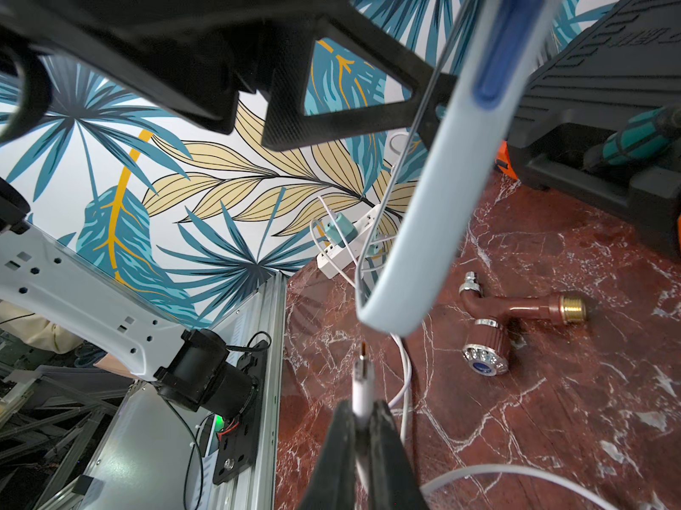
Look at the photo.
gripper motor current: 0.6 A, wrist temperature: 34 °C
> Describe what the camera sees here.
A dark gripper reaches over a reddish-brown marbled surface, with a white connector at its tip and a pale blue and white object hanging above. A small valve-like fitting, white cables, a power strip and a black case are also on the surface. Behind them is a wall with a colourful leaf pattern, and part of a white robot arm is on the left.
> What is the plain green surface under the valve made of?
It isn't plain green; it's reddish-brown with pale veins.
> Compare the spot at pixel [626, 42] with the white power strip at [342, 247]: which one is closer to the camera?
the spot at pixel [626, 42]
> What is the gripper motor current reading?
0.6 A
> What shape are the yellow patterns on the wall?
Leaf-shaped, with pointed tips.
